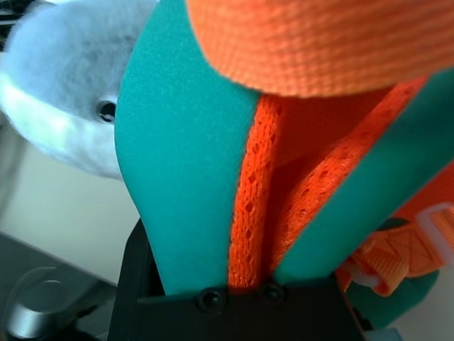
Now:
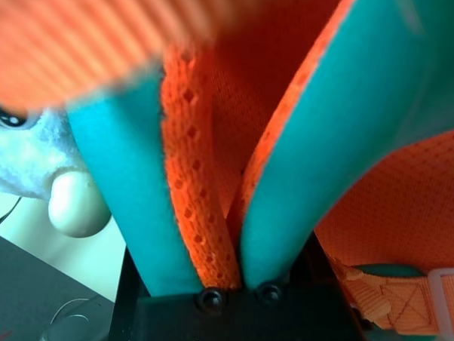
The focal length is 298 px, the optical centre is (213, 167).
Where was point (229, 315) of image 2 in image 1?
on the gripper
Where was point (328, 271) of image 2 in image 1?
on the gripper
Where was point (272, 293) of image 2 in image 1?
on the gripper
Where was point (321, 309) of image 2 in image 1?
on the gripper
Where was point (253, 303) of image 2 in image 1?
on the gripper
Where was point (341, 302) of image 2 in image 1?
on the gripper
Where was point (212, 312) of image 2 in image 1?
on the gripper
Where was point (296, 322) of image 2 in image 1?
on the gripper
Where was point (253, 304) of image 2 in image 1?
on the gripper
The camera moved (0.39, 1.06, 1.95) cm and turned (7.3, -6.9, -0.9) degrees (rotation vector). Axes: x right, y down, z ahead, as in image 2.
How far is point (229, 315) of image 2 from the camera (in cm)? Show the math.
In image 1: it moves with the camera, so can't triangulate
Depth ≈ 6.4 cm
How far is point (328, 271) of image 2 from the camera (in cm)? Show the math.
In image 1: it moves with the camera, so can't triangulate
Depth ≈ 7.7 cm
